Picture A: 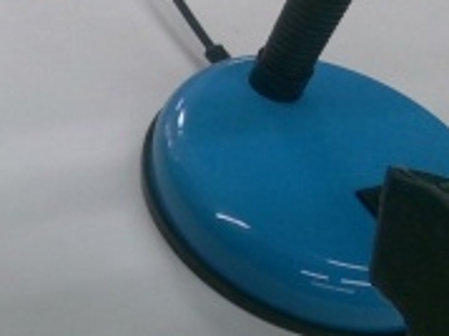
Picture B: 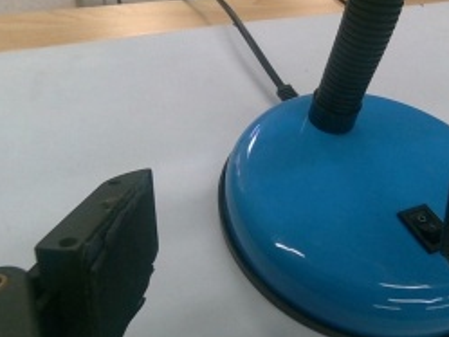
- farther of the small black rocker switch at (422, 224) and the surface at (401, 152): surface at (401, 152)
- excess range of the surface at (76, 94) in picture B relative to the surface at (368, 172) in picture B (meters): 0.074
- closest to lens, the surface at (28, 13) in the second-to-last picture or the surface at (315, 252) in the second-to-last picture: surface at (315, 252) in the second-to-last picture
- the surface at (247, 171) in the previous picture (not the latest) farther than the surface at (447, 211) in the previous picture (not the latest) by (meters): 0.114
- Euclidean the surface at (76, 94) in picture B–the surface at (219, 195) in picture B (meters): 0.119
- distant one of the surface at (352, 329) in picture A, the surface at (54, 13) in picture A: surface at (54, 13) in picture A
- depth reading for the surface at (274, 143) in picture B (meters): 0.187
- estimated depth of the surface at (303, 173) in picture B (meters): 0.173
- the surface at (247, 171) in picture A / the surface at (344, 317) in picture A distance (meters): 0.059
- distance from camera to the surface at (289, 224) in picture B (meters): 0.155
